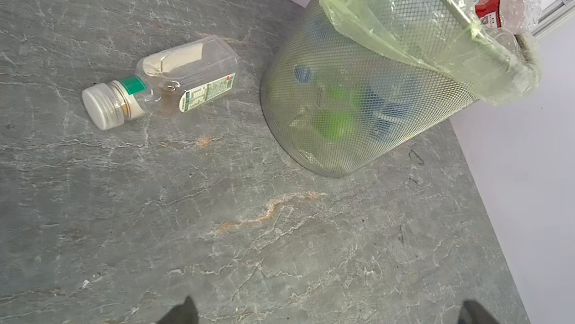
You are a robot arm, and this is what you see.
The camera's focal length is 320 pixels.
Which way, left or right in the image, would the white-capped bottle @ <187, 75> be shoved if the red label @ <488, 6> were pushed straight into it?
Answer: left
To check whether a tray fits between them, you run a ruler from the green label @ <133, 85> toward the red label @ <488, 6>. Which way in the picture does it point, right or left?
Answer: right
If this photo were placed immediately to the right of another photo, would the white-capped bottle @ <187, 75> be closer to the join than to this photo's outer edge?
Answer: yes
In a top-to-bottom list of what's in the photo, would the red label @ <488, 6> be placed ahead of the white-capped bottle @ <187, 75>?
Answer: yes
